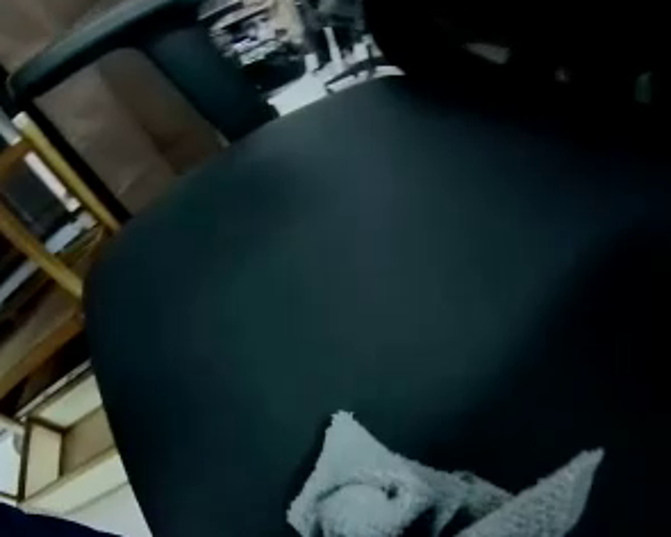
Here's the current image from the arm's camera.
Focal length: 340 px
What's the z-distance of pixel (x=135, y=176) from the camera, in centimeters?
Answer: 67.3 cm
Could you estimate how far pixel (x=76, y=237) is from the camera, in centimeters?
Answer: 64.4 cm
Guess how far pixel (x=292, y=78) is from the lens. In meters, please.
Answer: 1.189 m
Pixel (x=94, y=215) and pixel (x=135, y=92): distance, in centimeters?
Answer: 24.4 cm
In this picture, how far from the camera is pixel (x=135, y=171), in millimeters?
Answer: 671 mm
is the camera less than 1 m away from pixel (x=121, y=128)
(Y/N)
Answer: Y
